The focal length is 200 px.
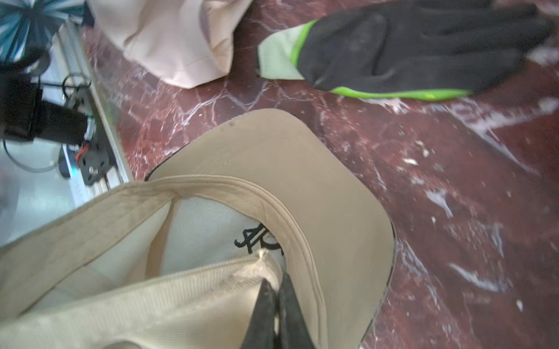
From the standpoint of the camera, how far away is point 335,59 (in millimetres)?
202

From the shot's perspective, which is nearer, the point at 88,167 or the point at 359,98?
the point at 359,98

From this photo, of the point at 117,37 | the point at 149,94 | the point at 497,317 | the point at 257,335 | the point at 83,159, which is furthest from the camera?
the point at 83,159

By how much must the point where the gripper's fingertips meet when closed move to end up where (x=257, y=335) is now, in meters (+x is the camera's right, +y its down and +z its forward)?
(-0.006, -0.004, -0.035)

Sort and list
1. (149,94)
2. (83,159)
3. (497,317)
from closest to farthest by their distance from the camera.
(497,317), (149,94), (83,159)

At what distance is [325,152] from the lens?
0.653 ft

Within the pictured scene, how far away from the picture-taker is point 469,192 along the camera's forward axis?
0.548 feet

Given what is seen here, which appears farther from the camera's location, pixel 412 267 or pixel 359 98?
pixel 359 98

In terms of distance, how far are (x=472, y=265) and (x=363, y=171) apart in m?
0.109

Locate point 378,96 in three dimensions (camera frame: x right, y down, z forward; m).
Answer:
(0.101, -0.068, 0.191)

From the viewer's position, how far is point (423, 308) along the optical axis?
0.553 feet

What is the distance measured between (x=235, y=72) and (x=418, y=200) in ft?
0.840

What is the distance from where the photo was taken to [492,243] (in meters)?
0.158

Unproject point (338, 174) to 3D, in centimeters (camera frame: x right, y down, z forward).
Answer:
(6.2, 0.3, 19.2)

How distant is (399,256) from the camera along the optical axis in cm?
17.9

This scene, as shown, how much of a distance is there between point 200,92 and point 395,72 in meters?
0.246

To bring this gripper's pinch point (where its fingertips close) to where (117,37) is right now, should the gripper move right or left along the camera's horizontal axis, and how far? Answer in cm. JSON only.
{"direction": "left", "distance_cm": 19.7}

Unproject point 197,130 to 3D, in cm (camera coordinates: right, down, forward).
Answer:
(-11.0, -5.6, 28.2)

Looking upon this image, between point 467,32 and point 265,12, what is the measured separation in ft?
0.722

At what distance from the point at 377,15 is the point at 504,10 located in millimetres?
94

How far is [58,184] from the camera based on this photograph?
0.389 m

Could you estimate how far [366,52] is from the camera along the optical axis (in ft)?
0.631

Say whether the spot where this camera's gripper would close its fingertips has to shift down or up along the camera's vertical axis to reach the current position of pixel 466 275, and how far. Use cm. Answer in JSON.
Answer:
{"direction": "down", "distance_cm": 2.9}

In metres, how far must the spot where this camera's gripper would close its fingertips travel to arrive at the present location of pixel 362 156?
0.151

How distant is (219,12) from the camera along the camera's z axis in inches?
9.54

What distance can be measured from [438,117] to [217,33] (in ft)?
0.838

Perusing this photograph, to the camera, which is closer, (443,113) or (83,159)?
(443,113)
